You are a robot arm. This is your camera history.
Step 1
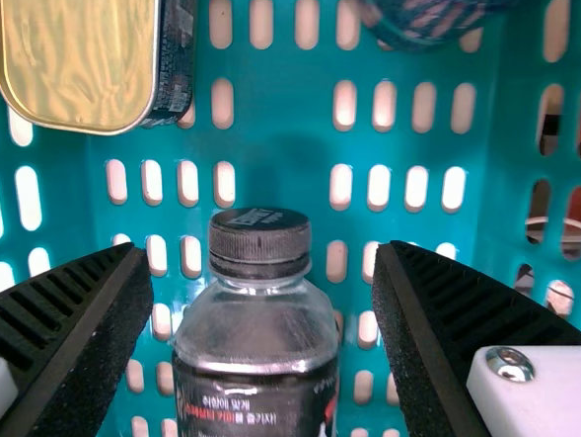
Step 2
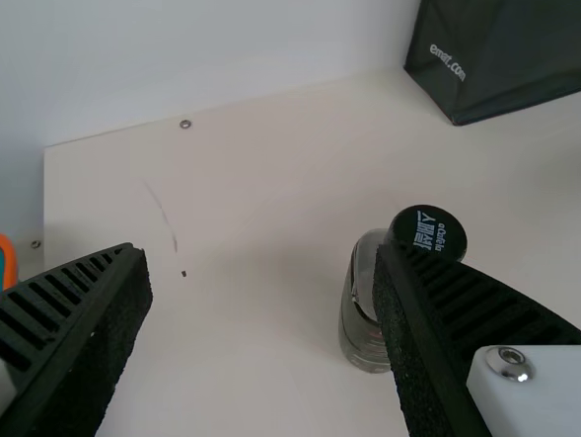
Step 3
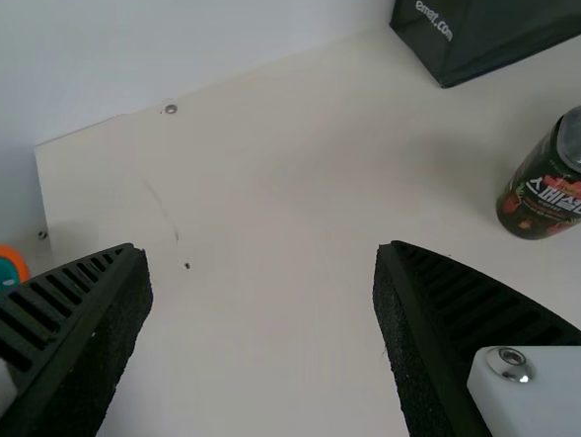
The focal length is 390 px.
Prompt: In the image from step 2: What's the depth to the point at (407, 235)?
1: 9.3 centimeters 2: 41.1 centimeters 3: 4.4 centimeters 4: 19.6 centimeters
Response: 4: 19.6 centimeters

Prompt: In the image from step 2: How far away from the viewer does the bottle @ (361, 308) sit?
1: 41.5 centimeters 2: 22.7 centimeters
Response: 2: 22.7 centimeters

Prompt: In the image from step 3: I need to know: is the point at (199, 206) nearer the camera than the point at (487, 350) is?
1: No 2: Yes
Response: 1: No

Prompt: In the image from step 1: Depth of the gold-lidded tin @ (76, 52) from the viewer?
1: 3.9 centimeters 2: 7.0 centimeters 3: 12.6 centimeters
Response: 3: 12.6 centimeters

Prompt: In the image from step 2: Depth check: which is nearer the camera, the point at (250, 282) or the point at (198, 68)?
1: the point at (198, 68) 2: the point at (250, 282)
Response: 2: the point at (250, 282)

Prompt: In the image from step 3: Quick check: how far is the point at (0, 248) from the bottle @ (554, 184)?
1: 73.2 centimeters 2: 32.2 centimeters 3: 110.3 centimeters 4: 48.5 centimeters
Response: 4: 48.5 centimeters

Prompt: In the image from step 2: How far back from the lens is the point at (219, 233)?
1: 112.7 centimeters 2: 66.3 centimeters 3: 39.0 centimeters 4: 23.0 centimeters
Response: 3: 39.0 centimeters

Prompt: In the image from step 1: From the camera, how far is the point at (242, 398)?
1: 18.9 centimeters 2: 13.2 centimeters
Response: 2: 13.2 centimeters

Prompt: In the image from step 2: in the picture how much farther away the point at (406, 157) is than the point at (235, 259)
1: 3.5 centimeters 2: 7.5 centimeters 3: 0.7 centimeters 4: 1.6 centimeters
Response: 2: 7.5 centimeters

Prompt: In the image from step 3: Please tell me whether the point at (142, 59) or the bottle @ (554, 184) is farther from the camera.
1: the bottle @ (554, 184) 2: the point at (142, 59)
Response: 2: the point at (142, 59)

